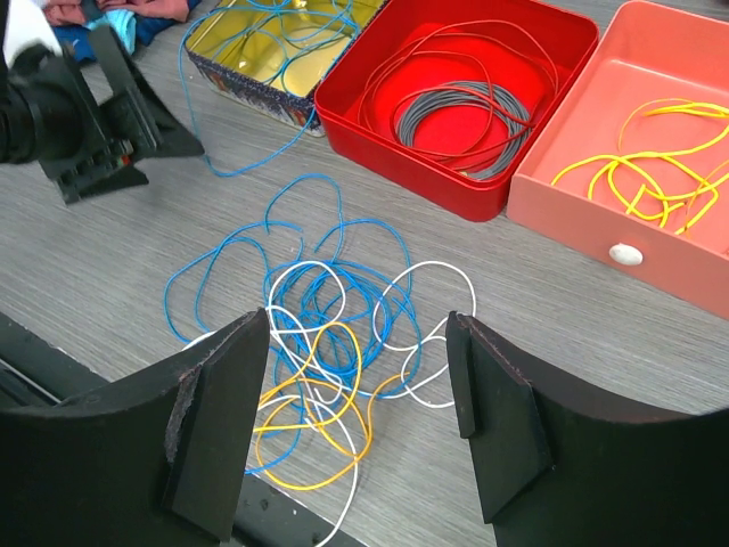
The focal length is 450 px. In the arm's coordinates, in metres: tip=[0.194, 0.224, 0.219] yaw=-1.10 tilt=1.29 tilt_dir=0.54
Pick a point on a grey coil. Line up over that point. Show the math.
Grey coil: pixel (431, 101)
Spot straight below the gripper: (419, 405)
Gap right in the picture ≈ 0.023 m
Gap up in the picture ≈ 0.274 m
Picture right, in the arm's axes = (cos(yaw), sin(yaw)) = (cos(-1.10), sin(-1.10)) = (0.454, -0.891)
Picture up, in the arm's axes = (-sin(yaw), cos(yaw)) = (0.891, 0.454)
Move = gap right · picture right + gap up · picture up = 0.023 · (0.454, -0.891) + 0.274 · (0.891, 0.454) = (0.255, 0.104) m
Target = tip + move = (0.194, 0.224) + (0.255, 0.104) = (0.449, 0.328) m
Length of the move = √(0.255² + 0.104²) = 0.275 m
Lined up before the move (within 0.02 m)? 0.275 ≥ 0.02, so no
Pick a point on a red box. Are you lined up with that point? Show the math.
Red box: pixel (567, 34)
Spot straight below the gripper: (419, 405)
Gap right in the picture ≈ 0.144 m
Gap up in the picture ≈ 0.300 m
Picture right, in the arm's axes = (cos(yaw), sin(yaw)) = (cos(-1.10), sin(-1.10)) = (0.454, -0.891)
Picture up, in the arm's axes = (-sin(yaw), cos(yaw)) = (0.891, 0.454)
Move = gap right · picture right + gap up · picture up = 0.144 · (0.454, -0.891) + 0.300 · (0.891, 0.454) = (0.333, 0.008) m
Target = tip + move = (0.194, 0.224) + (0.333, 0.008) = (0.527, 0.232) m
Length of the move = √(0.333² + 0.008²) = 0.333 m
Lined up (within 0.02 m)? 0.333 ≥ 0.02, so no
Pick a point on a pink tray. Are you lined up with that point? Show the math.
Pink tray: pixel (658, 51)
Spot straight below the gripper: (419, 405)
Gap right in the picture ≈ 0.219 m
Gap up in the picture ≈ 0.286 m
Picture right, in the arm's axes = (cos(yaw), sin(yaw)) = (cos(-1.10), sin(-1.10)) = (0.454, -0.891)
Picture up, in the arm's axes = (-sin(yaw), cos(yaw)) = (0.891, 0.454)
Move = gap right · picture right + gap up · picture up = 0.219 · (0.454, -0.891) + 0.286 · (0.891, 0.454) = (0.354, -0.065) m
Target = tip + move = (0.194, 0.224) + (0.354, -0.065) = (0.548, 0.159) m
Length of the move = √(0.354² + (-0.065)²) = 0.360 m
Lined up (within 0.02 m)? 0.360 ≥ 0.02, so no
